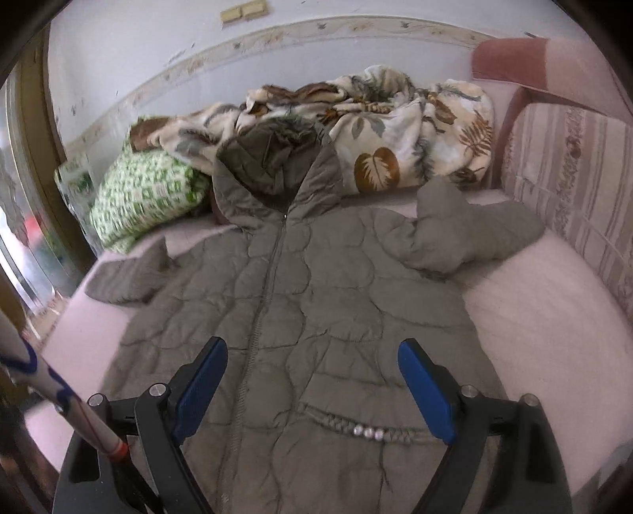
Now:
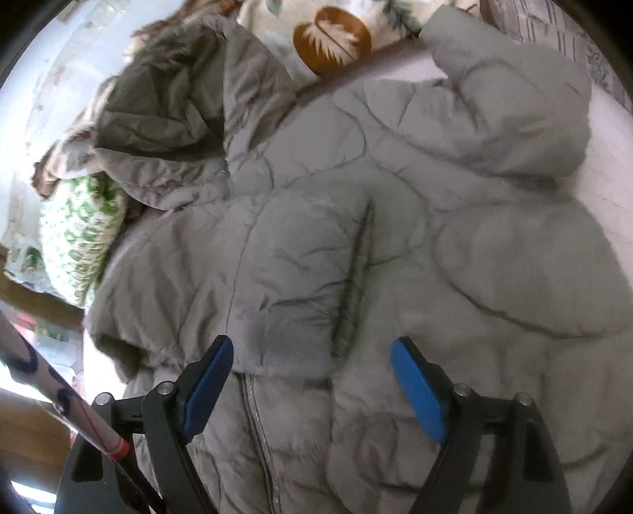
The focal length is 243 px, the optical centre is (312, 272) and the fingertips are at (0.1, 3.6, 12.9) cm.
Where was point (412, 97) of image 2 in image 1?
[399, 225]
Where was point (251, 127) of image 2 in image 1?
[310, 206]
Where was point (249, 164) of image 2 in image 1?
[299, 226]
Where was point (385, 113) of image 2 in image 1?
[379, 229]
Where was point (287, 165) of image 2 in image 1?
[320, 236]
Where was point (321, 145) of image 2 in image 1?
[341, 233]
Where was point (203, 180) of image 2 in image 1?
[267, 219]
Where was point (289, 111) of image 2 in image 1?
[333, 207]
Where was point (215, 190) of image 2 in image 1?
[273, 229]
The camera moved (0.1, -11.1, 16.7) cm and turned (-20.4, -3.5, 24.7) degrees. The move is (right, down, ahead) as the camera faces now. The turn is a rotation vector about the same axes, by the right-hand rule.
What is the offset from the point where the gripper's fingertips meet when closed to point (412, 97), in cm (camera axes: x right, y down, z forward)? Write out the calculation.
Same point in image 1: (399, 225)
Lens distortion: too large to triangulate
Estimated depth ~ 17.4 cm
Right of the camera ~ 9.6 cm
Down from the camera ~ -16.9 cm
Offset = (right, down, depth) - fingertips = (9.6, -16.9, 17.4) - (0.1, 3.6, 12.9) = (9.5, -20.5, 4.5) cm
Between the fingers? no
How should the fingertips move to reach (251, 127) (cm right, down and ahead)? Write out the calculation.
Same point in image 1: (310, 206)
Lens distortion: too large to triangulate
Estimated depth ~ 24.1 cm
Right of the camera ~ -7.1 cm
Down from the camera ~ -17.0 cm
Offset = (right, down, depth) - fingertips = (-7.1, -17.0, 24.1) - (0.1, 3.6, 12.9) = (-7.2, -20.6, 11.2) cm
Between the fingers? no
